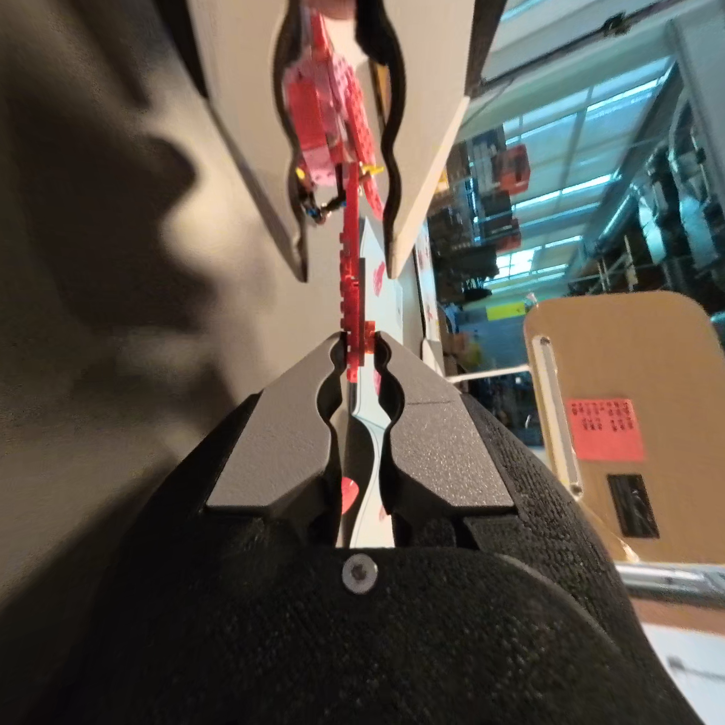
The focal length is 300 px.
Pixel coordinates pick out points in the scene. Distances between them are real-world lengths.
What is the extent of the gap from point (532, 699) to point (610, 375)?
0.488 metres

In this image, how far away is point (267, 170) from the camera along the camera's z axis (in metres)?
0.101

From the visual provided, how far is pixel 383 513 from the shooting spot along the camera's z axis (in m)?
0.233

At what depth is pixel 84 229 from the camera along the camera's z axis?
0.088 meters

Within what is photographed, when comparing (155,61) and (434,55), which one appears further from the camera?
(155,61)

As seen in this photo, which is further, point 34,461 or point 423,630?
point 34,461

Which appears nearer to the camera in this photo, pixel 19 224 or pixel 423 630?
pixel 423 630

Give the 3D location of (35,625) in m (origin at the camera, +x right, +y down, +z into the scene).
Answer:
(-0.074, 0.059, 0.069)

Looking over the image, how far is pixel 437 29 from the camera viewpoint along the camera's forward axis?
0.083 metres

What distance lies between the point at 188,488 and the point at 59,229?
0.079 meters

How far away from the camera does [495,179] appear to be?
3411mm

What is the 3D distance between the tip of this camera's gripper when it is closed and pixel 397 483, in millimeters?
93

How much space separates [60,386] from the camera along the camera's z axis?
7.9 cm

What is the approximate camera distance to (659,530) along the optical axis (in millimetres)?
352

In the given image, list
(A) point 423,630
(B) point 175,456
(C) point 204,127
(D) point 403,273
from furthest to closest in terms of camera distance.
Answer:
(D) point 403,273 > (C) point 204,127 > (B) point 175,456 > (A) point 423,630

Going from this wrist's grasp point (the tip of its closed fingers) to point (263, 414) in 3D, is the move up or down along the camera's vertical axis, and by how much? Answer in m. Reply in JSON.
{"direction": "down", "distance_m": 0.029}

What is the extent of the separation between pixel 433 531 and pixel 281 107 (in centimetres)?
12.6

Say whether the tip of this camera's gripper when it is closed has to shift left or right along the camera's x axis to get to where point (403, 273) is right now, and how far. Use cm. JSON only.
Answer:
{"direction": "right", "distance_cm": 5.8}

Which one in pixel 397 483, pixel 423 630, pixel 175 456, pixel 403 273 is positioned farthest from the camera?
pixel 403 273

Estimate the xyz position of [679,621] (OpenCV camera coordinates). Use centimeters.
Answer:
(206.2, 168.6, 197.9)

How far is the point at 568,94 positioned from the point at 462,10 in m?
4.057

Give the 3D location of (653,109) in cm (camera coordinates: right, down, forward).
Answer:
(332.9, -289.7, 348.0)

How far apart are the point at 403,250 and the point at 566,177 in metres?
5.993

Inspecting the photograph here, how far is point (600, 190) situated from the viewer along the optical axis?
4852mm

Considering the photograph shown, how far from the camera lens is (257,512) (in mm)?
64

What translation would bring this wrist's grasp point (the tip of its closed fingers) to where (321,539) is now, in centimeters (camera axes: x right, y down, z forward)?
(-2.2, 10.9, 1.0)

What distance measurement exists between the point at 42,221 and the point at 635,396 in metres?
0.552
